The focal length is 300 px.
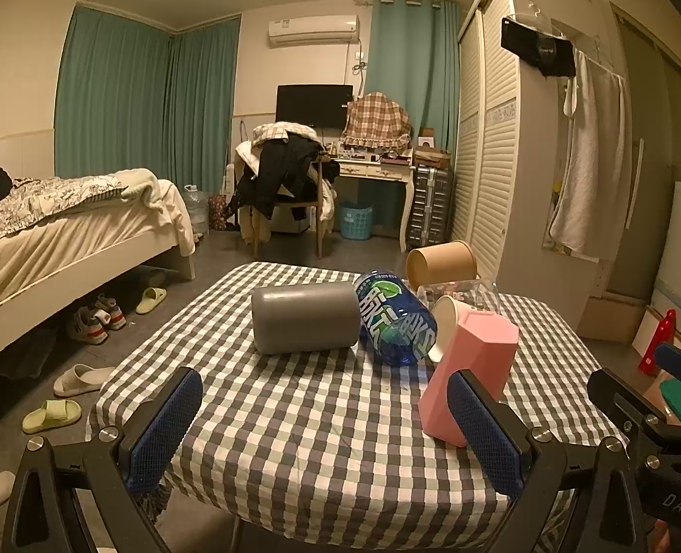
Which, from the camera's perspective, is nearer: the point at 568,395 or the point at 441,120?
the point at 568,395

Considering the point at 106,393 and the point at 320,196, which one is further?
the point at 320,196

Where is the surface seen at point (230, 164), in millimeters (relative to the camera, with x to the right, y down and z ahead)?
(-1076, -1120, 2701)

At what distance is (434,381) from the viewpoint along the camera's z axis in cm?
21.9

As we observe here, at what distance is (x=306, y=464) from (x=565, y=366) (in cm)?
33.6

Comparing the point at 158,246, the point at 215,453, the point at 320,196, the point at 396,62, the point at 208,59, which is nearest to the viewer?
the point at 215,453

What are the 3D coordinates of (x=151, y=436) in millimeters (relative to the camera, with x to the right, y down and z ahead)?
(-52, 44, 63)

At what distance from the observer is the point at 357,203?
2.762m

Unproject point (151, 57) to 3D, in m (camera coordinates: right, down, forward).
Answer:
(-2.080, -2.516, 2.212)

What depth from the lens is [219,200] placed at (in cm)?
270.1

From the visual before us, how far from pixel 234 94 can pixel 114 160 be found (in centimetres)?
144.5

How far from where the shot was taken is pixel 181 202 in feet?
4.709

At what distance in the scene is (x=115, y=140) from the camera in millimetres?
2171

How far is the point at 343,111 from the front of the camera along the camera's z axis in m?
2.474

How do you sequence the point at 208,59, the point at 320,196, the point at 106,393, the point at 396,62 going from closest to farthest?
the point at 106,393
the point at 320,196
the point at 396,62
the point at 208,59

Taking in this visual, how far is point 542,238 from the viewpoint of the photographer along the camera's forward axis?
3.772 feet

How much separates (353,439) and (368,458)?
2.1cm

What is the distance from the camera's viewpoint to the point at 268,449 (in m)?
0.185

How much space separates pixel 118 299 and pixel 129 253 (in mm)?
408

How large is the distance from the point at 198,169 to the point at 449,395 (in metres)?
3.590

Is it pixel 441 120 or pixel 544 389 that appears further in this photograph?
pixel 441 120

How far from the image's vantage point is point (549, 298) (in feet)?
4.063

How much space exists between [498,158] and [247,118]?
8.039ft
